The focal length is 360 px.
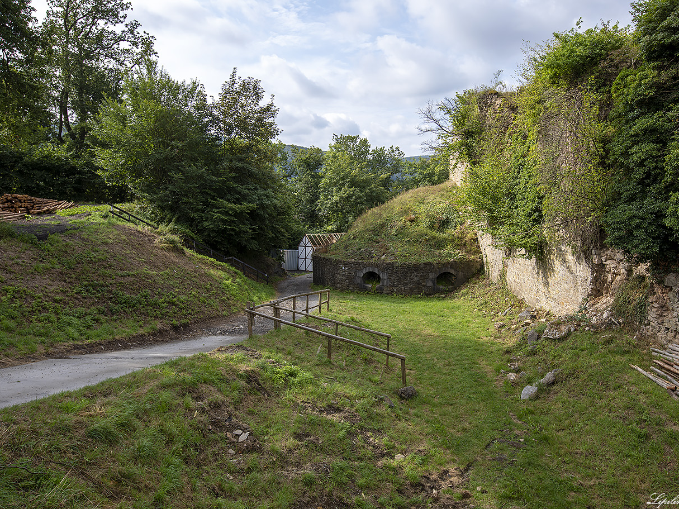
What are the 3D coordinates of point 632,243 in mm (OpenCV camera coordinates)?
(6374, -244, 7484)

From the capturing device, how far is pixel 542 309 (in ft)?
39.2

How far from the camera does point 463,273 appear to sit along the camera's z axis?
18443 mm

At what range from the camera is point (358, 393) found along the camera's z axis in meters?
7.38

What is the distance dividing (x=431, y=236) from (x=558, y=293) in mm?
9386

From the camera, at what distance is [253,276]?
67.9ft

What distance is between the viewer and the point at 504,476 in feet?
18.2

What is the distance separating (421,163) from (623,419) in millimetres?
37274

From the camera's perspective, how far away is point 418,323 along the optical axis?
13673 millimetres

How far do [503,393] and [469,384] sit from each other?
79cm

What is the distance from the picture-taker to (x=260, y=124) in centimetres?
2075

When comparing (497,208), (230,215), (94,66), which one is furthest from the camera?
(94,66)

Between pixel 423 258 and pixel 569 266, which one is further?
pixel 423 258

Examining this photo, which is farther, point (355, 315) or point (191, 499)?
point (355, 315)

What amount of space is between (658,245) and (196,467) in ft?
30.5

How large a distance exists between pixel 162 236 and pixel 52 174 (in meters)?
12.4

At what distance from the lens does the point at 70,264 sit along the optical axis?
35.1 ft

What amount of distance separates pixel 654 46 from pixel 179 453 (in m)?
11.6

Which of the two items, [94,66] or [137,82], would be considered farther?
[94,66]

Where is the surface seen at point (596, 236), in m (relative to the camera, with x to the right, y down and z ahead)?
(6.83, -0.48, 9.18)

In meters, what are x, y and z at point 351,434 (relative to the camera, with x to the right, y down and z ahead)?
(0.22, 3.07, 6.09)

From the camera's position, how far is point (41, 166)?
70.2ft

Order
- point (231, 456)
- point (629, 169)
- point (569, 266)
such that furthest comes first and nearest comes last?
point (569, 266) → point (629, 169) → point (231, 456)
